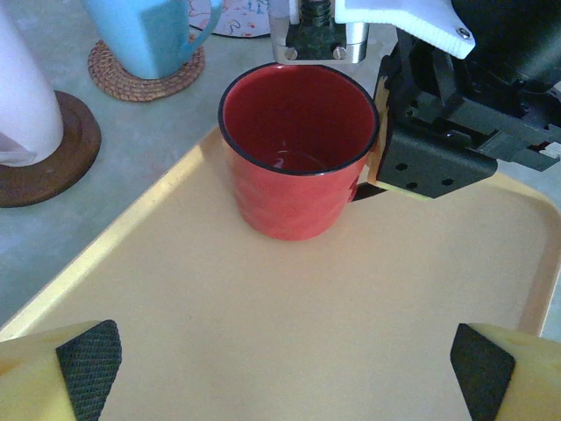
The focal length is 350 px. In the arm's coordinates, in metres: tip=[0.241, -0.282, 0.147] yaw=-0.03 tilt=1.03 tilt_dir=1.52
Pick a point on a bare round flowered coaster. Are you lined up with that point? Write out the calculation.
Bare round flowered coaster: at (236, 17)
Going straight down, the gripper lands at: (275, 365)
Gap right in the image ~ -0.050 m
Gap up in the image ~ 0.338 m
Image right, in the arm's axes = (cos(yaw), sin(yaw)) = (cos(-0.03), sin(-0.03)) = (1.000, -0.030)
Image up, in the arm's axes = (-sin(yaw), cos(yaw)) = (0.030, 1.000)
Move = gap right * image right + gap up * image up = -0.050 * (1.000, -0.030) + 0.338 * (0.030, 1.000) = (-0.040, 0.340) m
New position = tip + move = (0.241, -0.282) + (-0.040, 0.340) = (0.201, 0.058) m
Length of the move = sqrt((-0.040)**2 + 0.340**2) = 0.342 m
Lined up (within 0.02 m)? 0.342 >= 0.02, so no
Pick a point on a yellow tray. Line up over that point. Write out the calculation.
Yellow tray: at (158, 290)
Going straight down, the gripper lands at: (275, 365)
Gap right in the image ~ -0.077 m
Gap up in the image ~ 0.044 m
Image right, in the arm's axes = (cos(yaw), sin(yaw)) = (cos(-0.03), sin(-0.03)) = (1.000, -0.030)
Image up, in the arm's axes = (-sin(yaw), cos(yaw)) = (0.030, 1.000)
Move = gap right * image right + gap up * image up = -0.077 * (1.000, -0.030) + 0.044 * (0.030, 1.000) = (-0.076, 0.046) m
New position = tip + move = (0.241, -0.282) + (-0.076, 0.046) = (0.165, -0.236) m
Length of the move = sqrt((-0.076)**2 + 0.046**2) = 0.089 m
Lined up already (within 0.02 m)? 0.089 >= 0.02, so no
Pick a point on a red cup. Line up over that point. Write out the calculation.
Red cup: at (298, 158)
Going straight down, the gripper lands at: (275, 365)
Gap right in the image ~ 0.015 m
Gap up in the image ~ 0.148 m
Image right, in the arm's axes = (cos(yaw), sin(yaw)) = (cos(-0.03), sin(-0.03)) = (1.000, -0.030)
Image up, in the arm's axes = (-sin(yaw), cos(yaw)) = (0.030, 1.000)
Move = gap right * image right + gap up * image up = 0.015 * (1.000, -0.030) + 0.148 * (0.030, 1.000) = (0.019, 0.148) m
New position = tip + move = (0.241, -0.282) + (0.019, 0.148) = (0.260, -0.134) m
Length of the move = sqrt(0.019**2 + 0.148**2) = 0.149 m
Lined up already (within 0.02 m)? 0.149 >= 0.02, so no
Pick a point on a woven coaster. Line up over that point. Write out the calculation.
Woven coaster: at (138, 88)
Going straight down, the gripper lands at: (275, 365)
Gap right in the image ~ -0.129 m
Gap up in the image ~ 0.224 m
Image right, in the arm's axes = (cos(yaw), sin(yaw)) = (cos(-0.03), sin(-0.03)) = (1.000, -0.030)
Image up, in the arm's axes = (-sin(yaw), cos(yaw)) = (0.030, 1.000)
Move = gap right * image right + gap up * image up = -0.129 * (1.000, -0.030) + 0.224 * (0.030, 1.000) = (-0.122, 0.228) m
New position = tip + move = (0.241, -0.282) + (-0.122, 0.228) = (0.119, -0.054) m
Length of the move = sqrt((-0.122)**2 + 0.228**2) = 0.259 m
Lined up already (within 0.02 m)? 0.259 >= 0.02, so no
